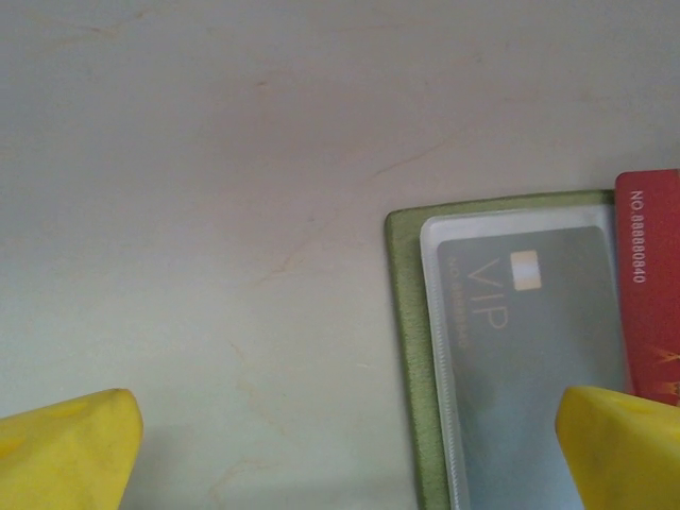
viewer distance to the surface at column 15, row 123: 0.120 metres
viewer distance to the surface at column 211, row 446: 0.115 metres
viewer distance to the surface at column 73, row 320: 0.115 metres
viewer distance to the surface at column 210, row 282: 0.120 metres
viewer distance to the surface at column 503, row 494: 0.120 metres
